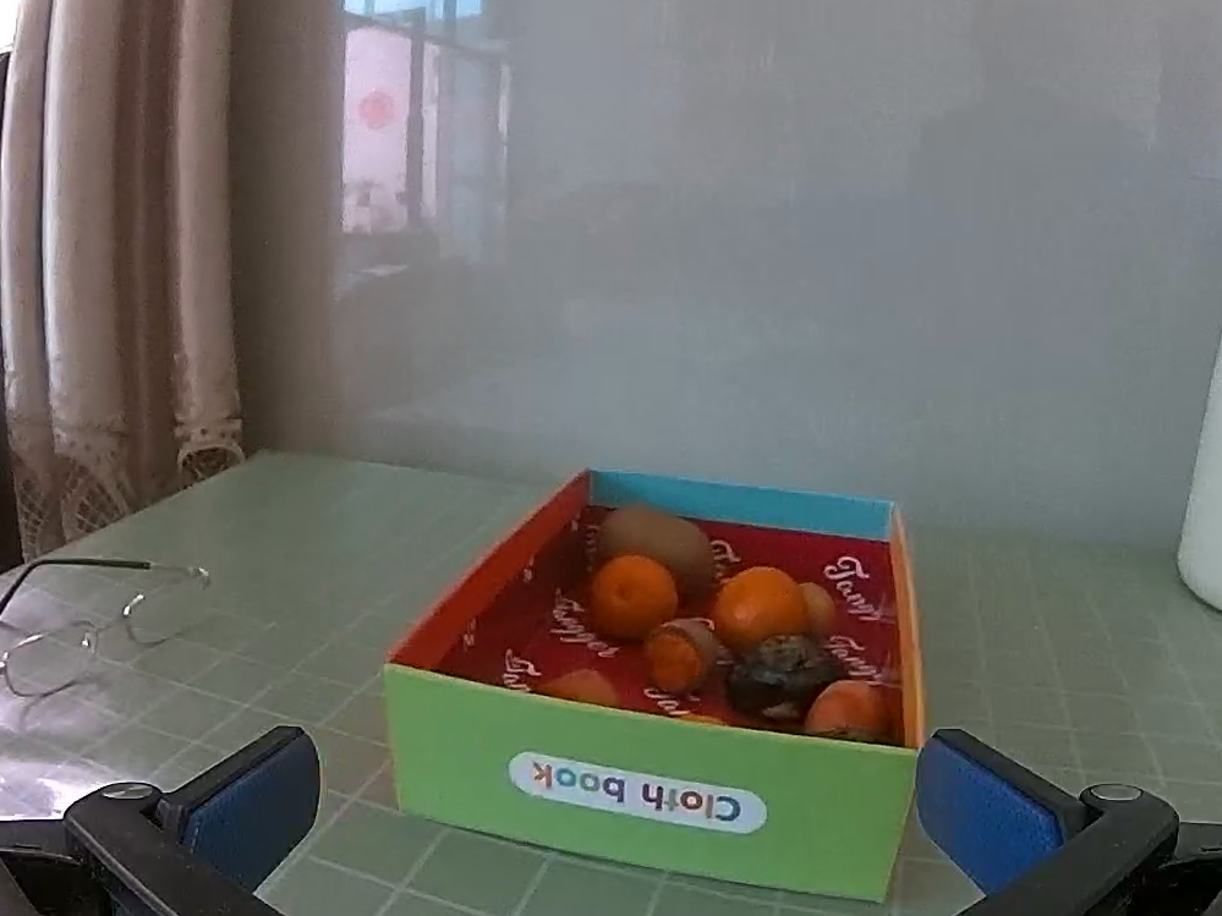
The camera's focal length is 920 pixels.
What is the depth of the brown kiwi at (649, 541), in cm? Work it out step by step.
Physical size ~ 6.1 cm
Edge pixels: (601, 522), (716, 567)
Size in the image = sqrt((716 - 601)**2 + (567 - 522)**2) = 123 px
Distance = focal length * physical size / size in the image = 920 * 6.1 / 123 = 45.6 cm
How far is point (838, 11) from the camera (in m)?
0.533
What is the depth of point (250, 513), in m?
0.570
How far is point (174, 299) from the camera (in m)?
0.674
